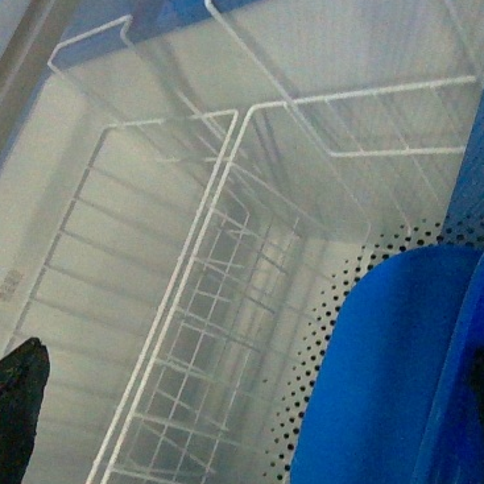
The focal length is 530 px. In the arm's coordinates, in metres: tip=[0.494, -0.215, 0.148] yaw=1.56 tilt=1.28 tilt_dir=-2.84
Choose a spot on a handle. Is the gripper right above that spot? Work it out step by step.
Handle: pixel (381, 402)
Going straight down, the gripper lands at: (337, 401)
Gap right in the image ≈ 0.011 m
Gap up in the image ≈ -0.003 m
Image right, in the arm's axes = (cos(yaw), sin(yaw)) = (cos(1.56), sin(1.56)) = (0.011, 1.000)
Image up, in the arm's axes = (-sin(yaw), cos(yaw)) = (-1.000, 0.011)
Move = gap right * image right + gap up * image up = 0.011 * (0.011, 1.000) + (-0.003) * (-1.000, 0.011) = (0.003, 0.011) m
Target = tip + move = (0.494, -0.215) + (0.003, 0.011) = (0.497, -0.204) m
Distance to move = sqrt(0.003^2 + 0.011^2) = 0.011 m
Lined up (within 0.02 m)? 0.011 < 0.02, so yes
